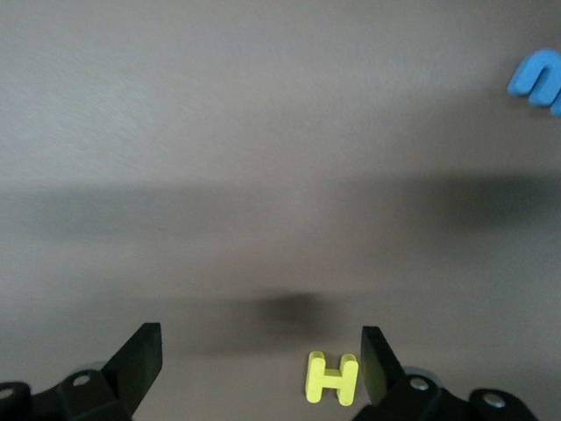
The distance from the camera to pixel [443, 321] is 207 mm.
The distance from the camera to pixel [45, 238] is 202 mm.
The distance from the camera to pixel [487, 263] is 200 mm.
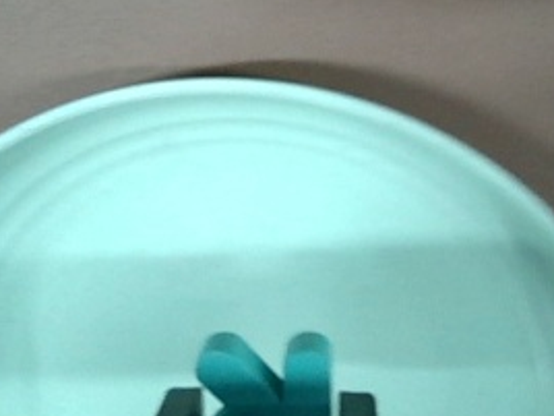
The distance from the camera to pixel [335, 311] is 208 mm.
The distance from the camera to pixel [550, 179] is 193 mm.
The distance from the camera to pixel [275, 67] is 191 mm.
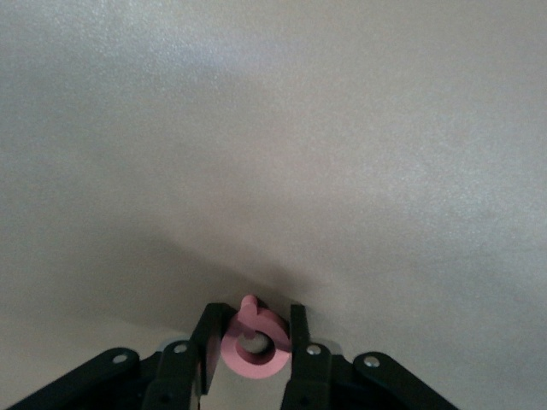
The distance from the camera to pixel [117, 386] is 102 mm.
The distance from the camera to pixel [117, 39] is 132 mm.
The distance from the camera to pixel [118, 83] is 135 mm.
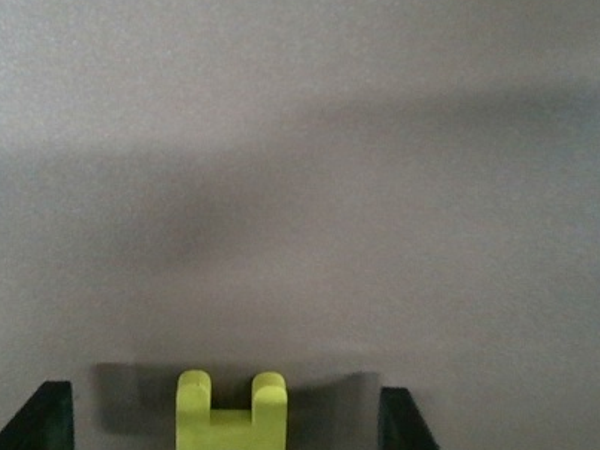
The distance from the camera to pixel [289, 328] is 153 mm.
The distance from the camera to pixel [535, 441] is 166 mm.
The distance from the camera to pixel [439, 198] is 148 mm.
